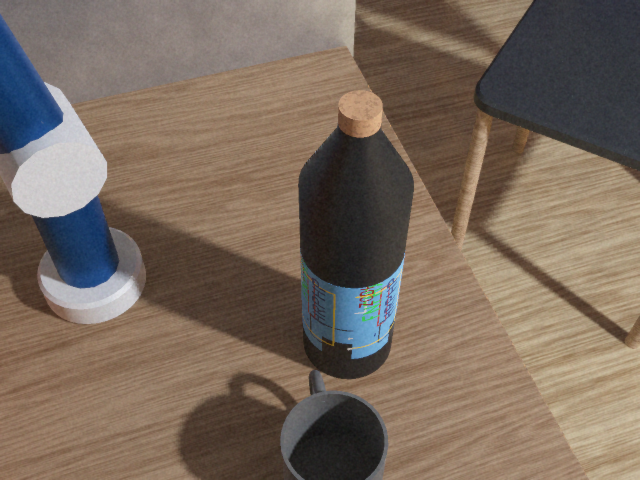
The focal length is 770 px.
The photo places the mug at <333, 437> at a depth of 70.2 cm.
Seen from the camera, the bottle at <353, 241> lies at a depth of 57.1 cm.
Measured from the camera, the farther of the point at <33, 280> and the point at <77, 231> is the point at <33, 280>.
